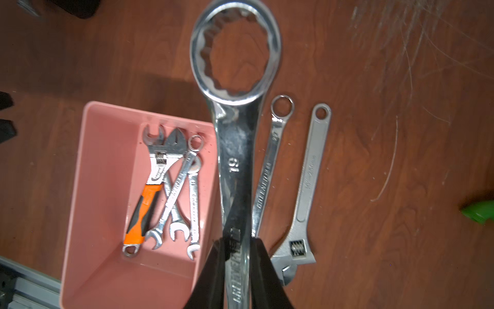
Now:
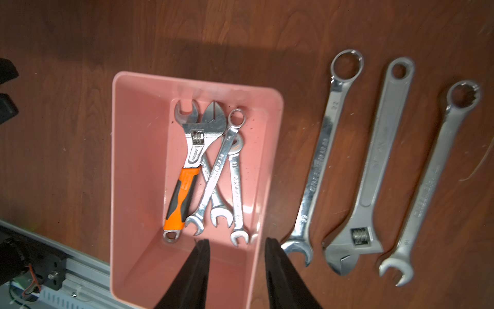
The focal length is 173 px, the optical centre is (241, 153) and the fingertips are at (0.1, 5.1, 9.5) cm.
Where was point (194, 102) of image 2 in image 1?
[160, 126]
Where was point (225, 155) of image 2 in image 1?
[184, 174]
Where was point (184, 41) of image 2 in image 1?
[155, 76]
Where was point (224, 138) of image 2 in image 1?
[184, 159]
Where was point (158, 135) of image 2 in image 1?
[126, 153]
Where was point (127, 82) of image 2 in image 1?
[98, 109]
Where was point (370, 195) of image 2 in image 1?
[304, 211]
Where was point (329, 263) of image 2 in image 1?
[274, 273]
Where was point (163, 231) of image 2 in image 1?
[122, 245]
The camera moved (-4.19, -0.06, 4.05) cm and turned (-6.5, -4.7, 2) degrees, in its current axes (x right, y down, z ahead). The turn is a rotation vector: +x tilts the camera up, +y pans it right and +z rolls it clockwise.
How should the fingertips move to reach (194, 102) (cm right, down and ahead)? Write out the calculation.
Match in image 1: (160, 126)
Lens distortion: small
Corrected for the turn = (160, 126) rotated by (6.5, 4.7, -2) degrees = (174, 109)
Disparity in x = 174 - 194 = -20 px
Pixels from centre = 174 - 241 = -67 px
Depth = (focal length * move right - pixels from centre * move ahead) / disparity = (173 * (-4.19) - (-67) * 4.05) / (-20) = (-724.87 - (-271.35)) / (-20) = -453.52 / (-20) = 22.7 cm
Right of the camera ~ -6.2 cm
Down from the camera ~ -6.2 cm
Offset = (right, down, depth) - fingertips = (-6.2, -6.2, 22.7) - (0.1, 5.1, 9.5) = (-6.3, -11.3, 13.2) cm
Between the fingers? no
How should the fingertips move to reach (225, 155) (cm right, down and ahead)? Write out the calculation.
Match in image 1: (184, 174)
Lens distortion: small
Corrected for the turn = (184, 174) rotated by (6.5, 4.7, -2) degrees = (200, 156)
Disparity in x = 200 - 225 = -25 px
Pixels from centre = 200 - 241 = -41 px
Depth = (focal length * move right - pixels from centre * move ahead) / disparity = (173 * (-4.19) - (-41) * 4.05) / (-25) = (-724.87 - (-166.05)) / (-25) = -558.82 / (-25) = 22.4 cm
Right of the camera = (x - centre x) * depth / focal length = (225 - 241) * 22.4 / 173 = -2.1 cm
Down from the camera = (y - centre y) * depth / focal length = (155 - 153) * 22.4 / 173 = 0.3 cm
Offset = (right, down, depth) - fingertips = (-2.1, 0.3, 22.4) - (0.1, 5.1, 9.5) = (-2.2, -4.8, 12.9) cm
Between the fingers? no
